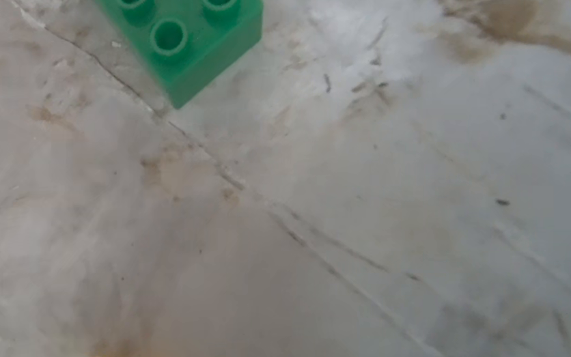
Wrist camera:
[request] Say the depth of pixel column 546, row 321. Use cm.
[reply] 13.2 centimetres
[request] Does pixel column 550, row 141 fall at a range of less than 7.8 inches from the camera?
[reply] yes
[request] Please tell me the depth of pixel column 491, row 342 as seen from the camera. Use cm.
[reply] 13.0 centimetres
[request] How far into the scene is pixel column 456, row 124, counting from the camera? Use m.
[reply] 0.138 metres
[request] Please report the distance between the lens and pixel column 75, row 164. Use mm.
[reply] 128 millimetres
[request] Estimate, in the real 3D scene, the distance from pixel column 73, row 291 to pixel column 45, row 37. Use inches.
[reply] 3.0 inches
